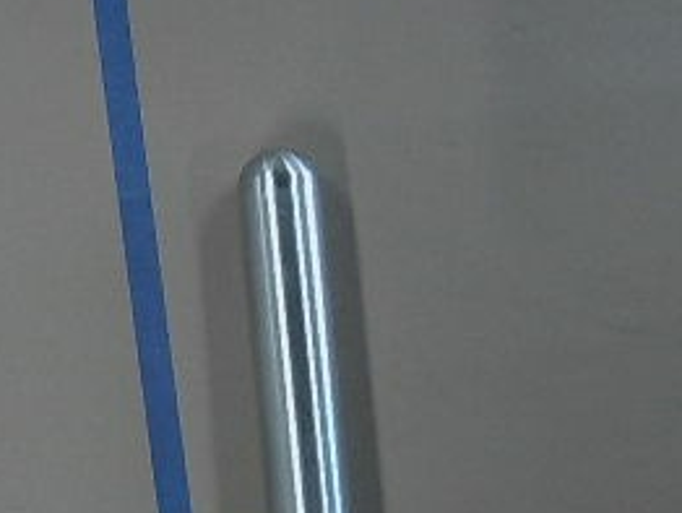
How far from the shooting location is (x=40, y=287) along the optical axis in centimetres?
35.0

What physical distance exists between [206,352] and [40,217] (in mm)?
63

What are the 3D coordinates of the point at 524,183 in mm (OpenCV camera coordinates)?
(54, -22, 376)

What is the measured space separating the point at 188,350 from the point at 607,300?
128 millimetres

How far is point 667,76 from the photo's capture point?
385mm

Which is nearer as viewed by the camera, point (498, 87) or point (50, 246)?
point (50, 246)

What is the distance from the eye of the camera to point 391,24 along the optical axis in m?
0.37

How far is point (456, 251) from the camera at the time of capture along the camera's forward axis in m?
0.37

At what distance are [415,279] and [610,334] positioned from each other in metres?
0.06

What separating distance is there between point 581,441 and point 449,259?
0.07 metres

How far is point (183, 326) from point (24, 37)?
97 mm

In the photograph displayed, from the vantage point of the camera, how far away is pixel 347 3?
0.37 metres

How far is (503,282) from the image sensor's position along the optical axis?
1.227ft

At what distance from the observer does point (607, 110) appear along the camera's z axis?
1.251 ft

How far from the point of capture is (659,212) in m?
0.38

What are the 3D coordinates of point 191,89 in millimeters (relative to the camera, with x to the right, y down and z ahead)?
(-44, -49, 360)

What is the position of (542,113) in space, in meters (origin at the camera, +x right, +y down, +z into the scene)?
(0.060, -0.043, 0.378)

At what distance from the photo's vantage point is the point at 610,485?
0.38 meters

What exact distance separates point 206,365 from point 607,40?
0.510ft
